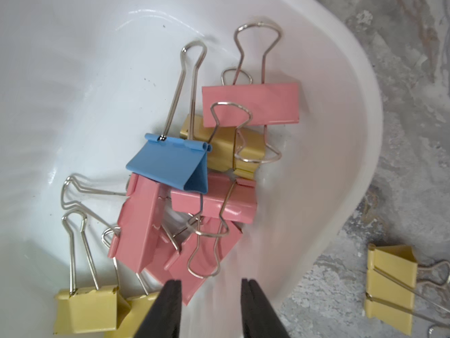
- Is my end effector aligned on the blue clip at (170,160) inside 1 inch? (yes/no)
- No.
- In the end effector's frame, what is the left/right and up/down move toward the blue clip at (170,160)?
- Left: 2.5 centimetres / up: 3.1 centimetres.
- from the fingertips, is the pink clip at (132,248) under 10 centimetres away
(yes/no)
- Yes.
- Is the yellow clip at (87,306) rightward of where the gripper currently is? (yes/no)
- No.
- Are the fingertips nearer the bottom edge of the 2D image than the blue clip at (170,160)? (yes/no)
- Yes.
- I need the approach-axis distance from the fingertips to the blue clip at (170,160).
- 5.3 centimetres.
